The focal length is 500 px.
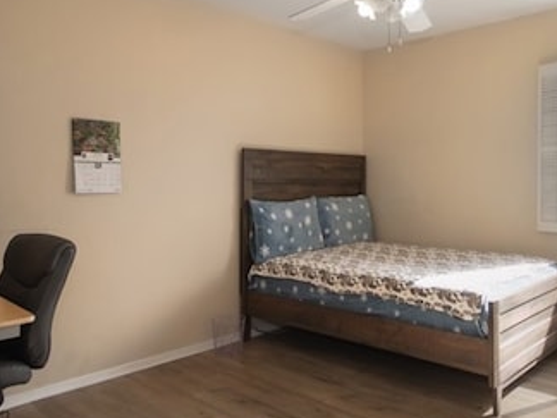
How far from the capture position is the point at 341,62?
480 centimetres

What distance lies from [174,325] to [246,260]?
0.73 m

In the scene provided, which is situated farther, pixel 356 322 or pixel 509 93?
pixel 509 93

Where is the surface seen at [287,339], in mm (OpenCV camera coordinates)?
(101, 1053, 4046)

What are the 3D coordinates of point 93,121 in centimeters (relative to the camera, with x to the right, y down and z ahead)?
(-111, -54, 327)

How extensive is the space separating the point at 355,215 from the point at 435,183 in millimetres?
800

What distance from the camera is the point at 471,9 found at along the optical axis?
3.61 metres

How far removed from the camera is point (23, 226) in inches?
121

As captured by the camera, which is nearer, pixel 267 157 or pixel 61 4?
pixel 61 4

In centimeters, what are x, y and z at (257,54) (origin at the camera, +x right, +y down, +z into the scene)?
(-15, -127, 412)

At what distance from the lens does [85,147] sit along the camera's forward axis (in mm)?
3250

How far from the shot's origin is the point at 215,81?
3.86m

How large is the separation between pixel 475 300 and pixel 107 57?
268 cm

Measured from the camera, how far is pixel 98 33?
330cm

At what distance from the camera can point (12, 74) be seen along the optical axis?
301 cm

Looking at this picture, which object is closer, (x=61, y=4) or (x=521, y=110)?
(x=61, y=4)

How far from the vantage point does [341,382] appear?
10.3 feet

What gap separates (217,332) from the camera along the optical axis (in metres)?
3.93

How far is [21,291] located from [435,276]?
2.18 meters

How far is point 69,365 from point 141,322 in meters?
0.49

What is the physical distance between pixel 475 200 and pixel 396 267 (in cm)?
125
